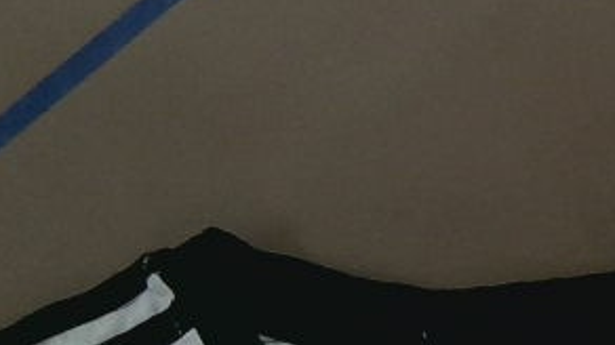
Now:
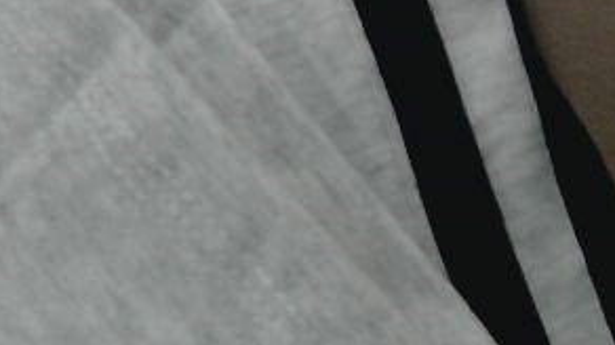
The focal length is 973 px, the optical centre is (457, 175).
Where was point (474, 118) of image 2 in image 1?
out of view
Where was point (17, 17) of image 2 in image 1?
out of view
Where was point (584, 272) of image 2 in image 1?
out of view
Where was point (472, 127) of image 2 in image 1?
out of view
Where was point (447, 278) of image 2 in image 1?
out of view
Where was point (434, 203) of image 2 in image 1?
out of view
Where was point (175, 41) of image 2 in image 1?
out of view
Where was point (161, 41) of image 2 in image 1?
out of view
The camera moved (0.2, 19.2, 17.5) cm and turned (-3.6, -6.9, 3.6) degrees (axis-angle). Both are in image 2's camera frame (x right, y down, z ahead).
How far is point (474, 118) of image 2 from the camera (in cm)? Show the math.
Match in image 1: out of view, so can't triangulate
Depth ≈ 14.9 cm
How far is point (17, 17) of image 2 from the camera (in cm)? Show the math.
Match in image 1: out of view, so can't triangulate
Depth ≈ 17.2 cm
